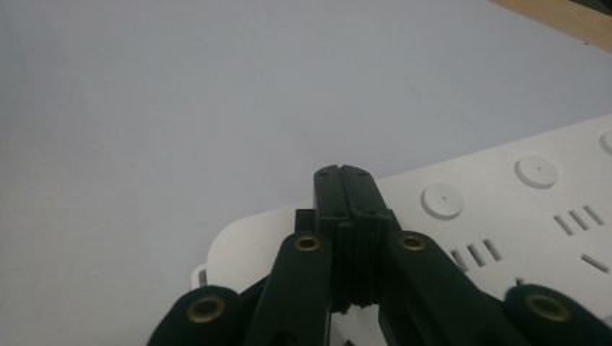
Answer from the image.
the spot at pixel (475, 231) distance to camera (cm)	11.0
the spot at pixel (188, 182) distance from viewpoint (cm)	16.3
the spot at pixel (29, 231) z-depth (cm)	14.9
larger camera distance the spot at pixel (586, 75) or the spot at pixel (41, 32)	spot at pixel (41, 32)
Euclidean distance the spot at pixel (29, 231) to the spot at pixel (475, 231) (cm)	19.6
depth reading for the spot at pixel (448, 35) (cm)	23.6
